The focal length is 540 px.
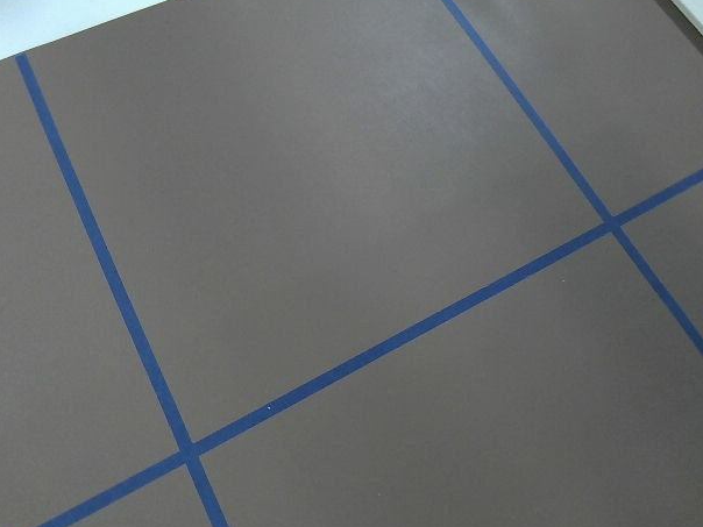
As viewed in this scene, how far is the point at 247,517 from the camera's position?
386mm

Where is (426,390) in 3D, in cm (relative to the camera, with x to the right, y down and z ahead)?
(5.9, 9.9, 42.4)

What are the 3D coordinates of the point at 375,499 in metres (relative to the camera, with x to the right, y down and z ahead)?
(0.017, 0.173, 0.395)

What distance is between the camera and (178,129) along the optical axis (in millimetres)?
485

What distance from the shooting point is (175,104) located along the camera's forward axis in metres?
0.49

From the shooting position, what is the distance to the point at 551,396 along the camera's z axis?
0.43 metres

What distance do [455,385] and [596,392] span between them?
0.11 metres

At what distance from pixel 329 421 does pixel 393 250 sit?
0.15m

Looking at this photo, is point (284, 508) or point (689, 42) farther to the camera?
point (689, 42)

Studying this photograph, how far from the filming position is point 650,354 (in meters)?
0.45

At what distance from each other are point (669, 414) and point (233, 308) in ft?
1.18

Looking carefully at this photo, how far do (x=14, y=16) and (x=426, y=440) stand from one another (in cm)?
58.5

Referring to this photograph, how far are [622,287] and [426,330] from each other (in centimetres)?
17.5

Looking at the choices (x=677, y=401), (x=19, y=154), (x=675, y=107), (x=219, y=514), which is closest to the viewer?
(x=219, y=514)

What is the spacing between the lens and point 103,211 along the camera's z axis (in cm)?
45.5

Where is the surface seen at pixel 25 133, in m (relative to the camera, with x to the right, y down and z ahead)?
(-0.286, -0.114, 0.474)

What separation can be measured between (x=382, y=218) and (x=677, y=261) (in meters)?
0.26

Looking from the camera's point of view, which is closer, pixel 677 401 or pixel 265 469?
pixel 265 469

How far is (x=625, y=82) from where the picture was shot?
0.54 metres

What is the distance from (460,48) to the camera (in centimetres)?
53.5

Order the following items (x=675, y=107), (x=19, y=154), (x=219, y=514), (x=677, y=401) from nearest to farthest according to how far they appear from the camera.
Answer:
1. (x=219, y=514)
2. (x=677, y=401)
3. (x=19, y=154)
4. (x=675, y=107)

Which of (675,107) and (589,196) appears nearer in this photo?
(589,196)

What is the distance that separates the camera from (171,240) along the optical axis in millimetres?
450
